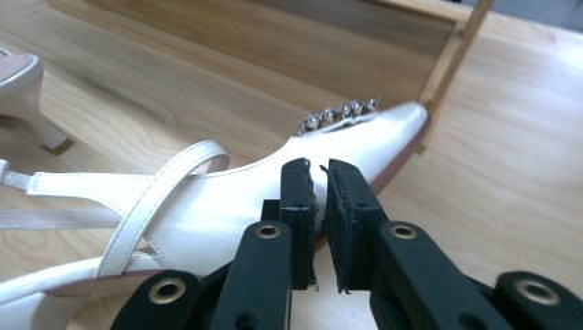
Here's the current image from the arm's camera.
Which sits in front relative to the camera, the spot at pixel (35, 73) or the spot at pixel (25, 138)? spot at pixel (35, 73)
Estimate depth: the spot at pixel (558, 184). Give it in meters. 0.210
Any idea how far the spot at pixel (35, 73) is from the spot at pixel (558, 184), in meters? 0.354
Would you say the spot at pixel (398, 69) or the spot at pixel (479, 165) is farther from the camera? spot at pixel (398, 69)
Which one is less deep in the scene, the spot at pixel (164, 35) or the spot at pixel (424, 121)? spot at pixel (424, 121)
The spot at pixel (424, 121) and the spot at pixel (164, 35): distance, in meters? 0.279
